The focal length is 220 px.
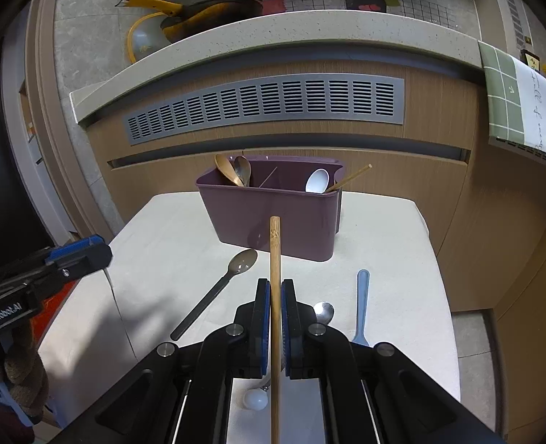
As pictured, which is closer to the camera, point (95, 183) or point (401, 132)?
point (401, 132)

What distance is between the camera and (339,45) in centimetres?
25.4

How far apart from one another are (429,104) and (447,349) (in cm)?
35.4

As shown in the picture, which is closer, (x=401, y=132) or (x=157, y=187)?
(x=401, y=132)

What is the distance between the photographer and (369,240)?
0.999 ft

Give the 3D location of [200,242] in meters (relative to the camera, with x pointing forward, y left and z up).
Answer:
(0.350, 0.117, -0.033)

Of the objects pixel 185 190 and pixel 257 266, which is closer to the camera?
pixel 257 266

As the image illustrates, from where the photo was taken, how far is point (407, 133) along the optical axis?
30.7cm

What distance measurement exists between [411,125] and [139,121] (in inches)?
21.91

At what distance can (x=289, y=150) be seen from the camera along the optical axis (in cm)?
39.0

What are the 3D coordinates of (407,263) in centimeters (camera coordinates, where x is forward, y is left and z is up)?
(25.8, -18.1, -5.5)

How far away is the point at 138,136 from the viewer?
17.24 inches

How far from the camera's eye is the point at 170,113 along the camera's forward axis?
15.32 inches

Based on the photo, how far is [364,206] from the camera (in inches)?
14.45

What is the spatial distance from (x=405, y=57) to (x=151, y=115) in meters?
0.50

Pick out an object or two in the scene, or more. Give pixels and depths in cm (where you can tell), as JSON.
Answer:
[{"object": "grey vent", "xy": [269, 101], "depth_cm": 34.1}, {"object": "dark spoon", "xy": [218, 291], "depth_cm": 26.6}, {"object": "small table", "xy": [384, 235], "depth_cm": 30.5}, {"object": "bamboo chopstick", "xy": [275, 258]}, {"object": "steel spoon", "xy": [324, 312], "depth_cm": 22.6}, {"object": "blue spoon", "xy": [361, 301], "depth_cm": 22.8}]

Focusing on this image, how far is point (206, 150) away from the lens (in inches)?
17.22

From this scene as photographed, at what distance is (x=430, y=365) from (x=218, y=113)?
487mm
